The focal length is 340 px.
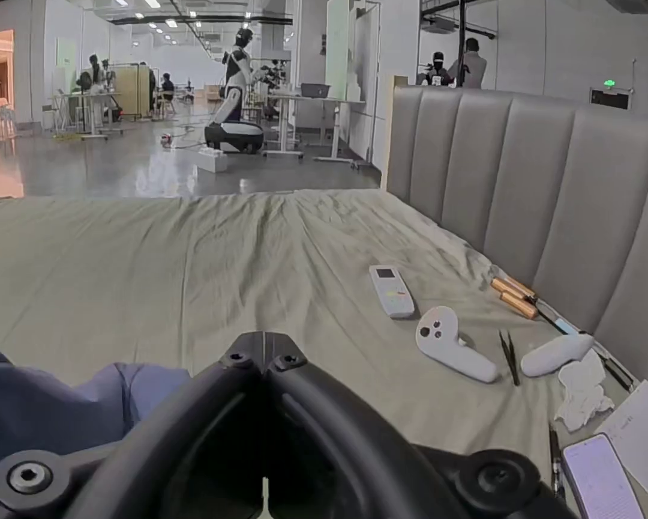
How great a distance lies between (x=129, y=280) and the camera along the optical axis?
510 millimetres

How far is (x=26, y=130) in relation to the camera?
4477mm

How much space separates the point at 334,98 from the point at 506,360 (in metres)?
3.60

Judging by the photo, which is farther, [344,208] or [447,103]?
[344,208]

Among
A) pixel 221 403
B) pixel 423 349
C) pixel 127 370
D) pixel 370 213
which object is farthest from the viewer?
pixel 370 213

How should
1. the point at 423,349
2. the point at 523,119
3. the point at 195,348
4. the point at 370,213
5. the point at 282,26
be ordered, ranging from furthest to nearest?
the point at 282,26 → the point at 370,213 → the point at 523,119 → the point at 423,349 → the point at 195,348

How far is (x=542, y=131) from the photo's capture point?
50.7cm

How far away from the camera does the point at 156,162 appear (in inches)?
127.75

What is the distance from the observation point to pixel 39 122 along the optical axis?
452.7 centimetres

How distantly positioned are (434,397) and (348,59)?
3.78 meters

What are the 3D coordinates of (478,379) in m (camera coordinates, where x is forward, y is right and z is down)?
(0.402, 0.199, 0.158)

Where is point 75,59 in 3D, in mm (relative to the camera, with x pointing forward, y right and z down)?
(4790, -5040, -3927)

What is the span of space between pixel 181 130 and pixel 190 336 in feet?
17.73

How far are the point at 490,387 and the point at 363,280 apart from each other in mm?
286

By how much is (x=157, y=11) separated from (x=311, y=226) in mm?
7618

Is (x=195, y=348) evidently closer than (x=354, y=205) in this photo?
Yes

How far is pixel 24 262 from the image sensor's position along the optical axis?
0.48 meters

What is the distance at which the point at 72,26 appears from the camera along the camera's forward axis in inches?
176.27

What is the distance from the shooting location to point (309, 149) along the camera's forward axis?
4.36 m

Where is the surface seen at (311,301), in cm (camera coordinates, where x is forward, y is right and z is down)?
(53.7, -1.9, 6.6)

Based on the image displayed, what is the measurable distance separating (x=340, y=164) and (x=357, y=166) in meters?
0.20

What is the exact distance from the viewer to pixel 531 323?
19.97 inches

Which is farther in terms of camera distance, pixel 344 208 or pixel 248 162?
pixel 248 162
